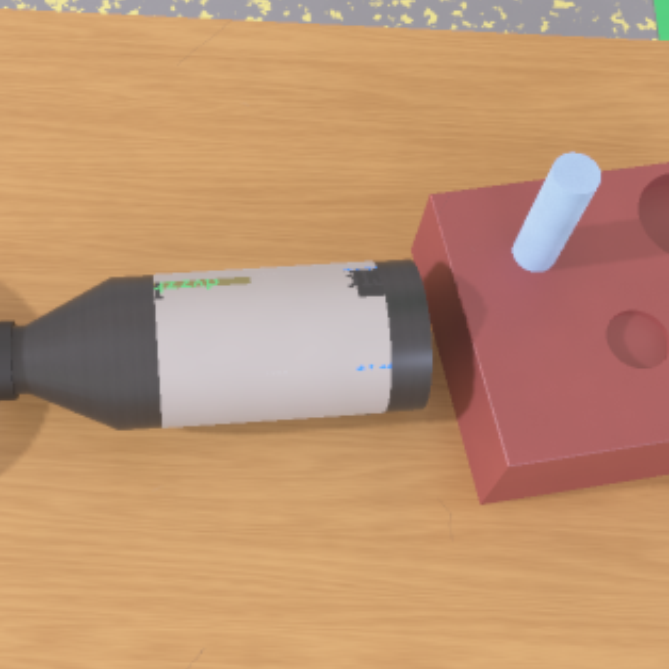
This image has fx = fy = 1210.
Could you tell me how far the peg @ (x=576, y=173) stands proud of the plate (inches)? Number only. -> 2
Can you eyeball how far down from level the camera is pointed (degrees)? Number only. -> 65
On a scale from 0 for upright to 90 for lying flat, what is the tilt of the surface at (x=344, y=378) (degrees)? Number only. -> 37
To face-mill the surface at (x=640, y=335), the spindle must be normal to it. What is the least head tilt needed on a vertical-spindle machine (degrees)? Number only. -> 0
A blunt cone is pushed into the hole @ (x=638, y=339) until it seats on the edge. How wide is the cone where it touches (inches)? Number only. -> 1
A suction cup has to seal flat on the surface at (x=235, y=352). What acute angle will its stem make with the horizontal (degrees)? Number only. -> 62
